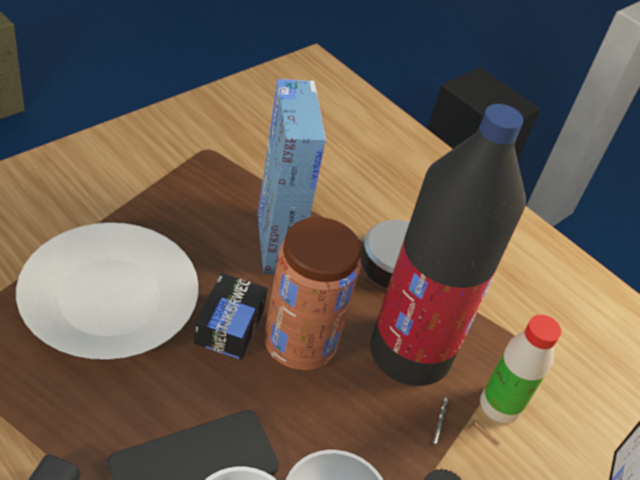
farther from camera (the plate near 107,290 vs the bottle near 451,252):
The plate
the phone near 198,451 camera range:
74.7 cm
proximity winner the spot at pixel 332,30 vs the box near 289,165:
The box near 289,165
larger camera distance the spot at pixel 339,207 or the spot at pixel 291,218:
The spot at pixel 339,207
